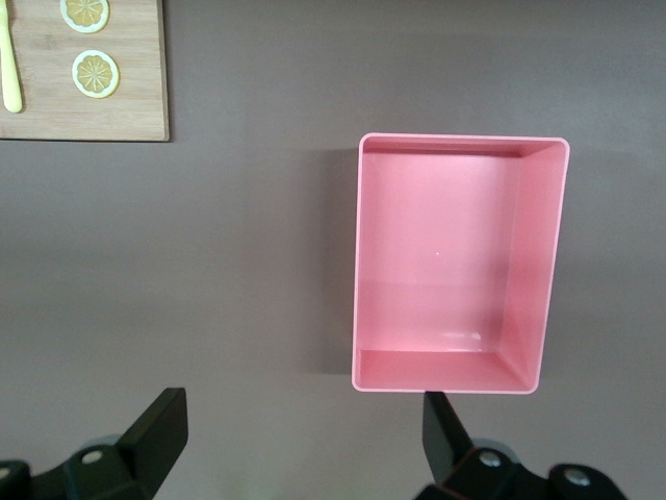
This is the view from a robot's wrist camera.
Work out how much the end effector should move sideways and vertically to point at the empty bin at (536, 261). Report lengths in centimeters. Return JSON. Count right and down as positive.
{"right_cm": 27.1, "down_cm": -0.6}
